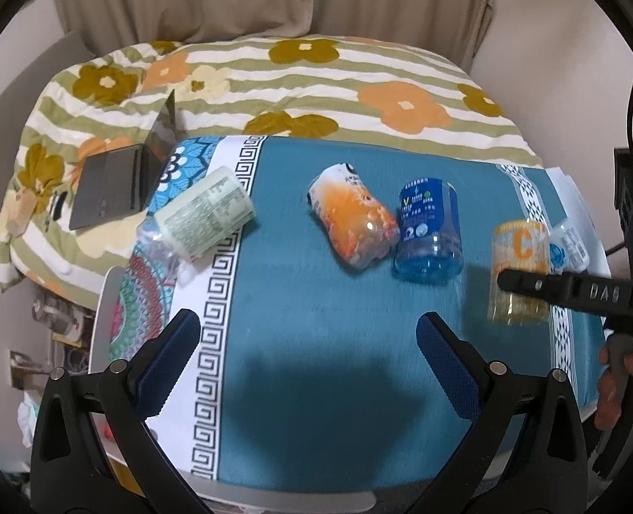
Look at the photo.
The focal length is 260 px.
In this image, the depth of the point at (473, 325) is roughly 23.2 cm.
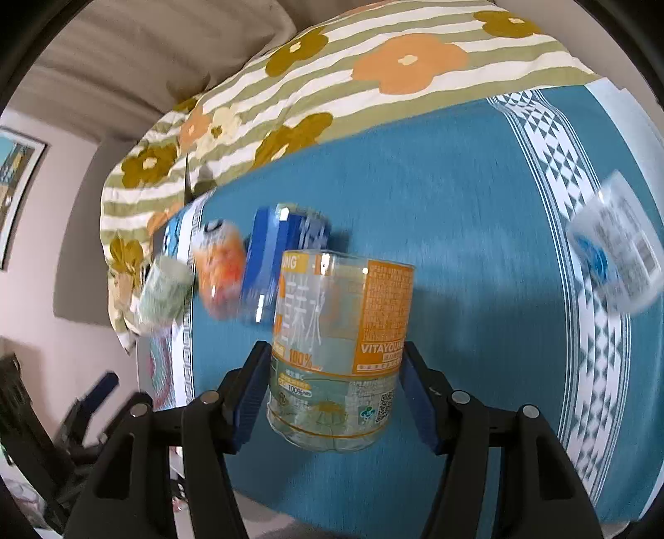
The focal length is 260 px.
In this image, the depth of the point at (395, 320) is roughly 9.2 cm.
